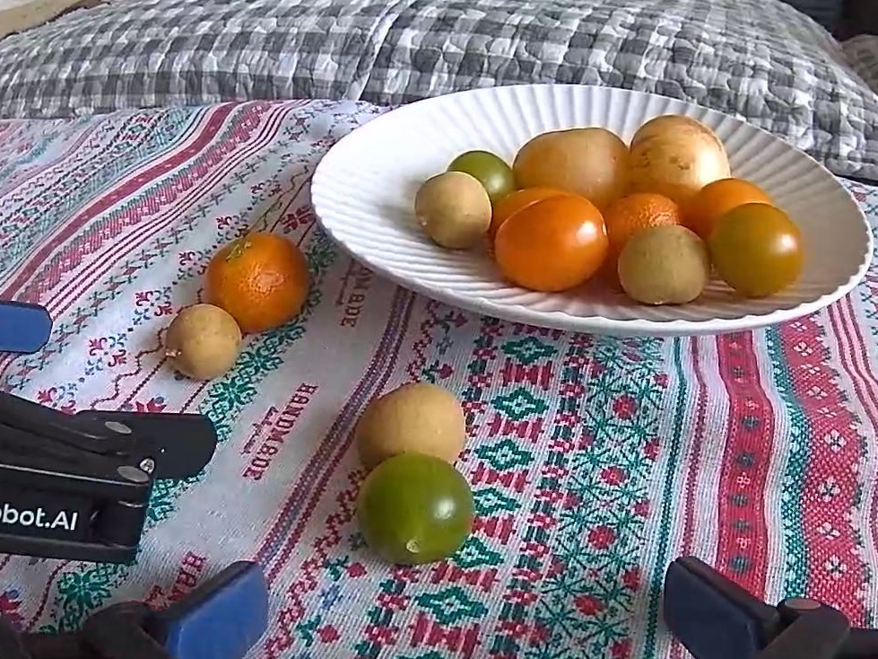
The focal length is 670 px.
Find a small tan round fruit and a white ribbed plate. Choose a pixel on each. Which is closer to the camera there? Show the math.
Small tan round fruit: at (418, 417), depth ≈ 17.3 cm
White ribbed plate: at (373, 171), depth ≈ 25.7 cm
Depths: 17.3 < 25.7
Closer: small tan round fruit
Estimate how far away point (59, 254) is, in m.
0.27
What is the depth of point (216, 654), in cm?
10.2
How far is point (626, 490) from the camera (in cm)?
17.8
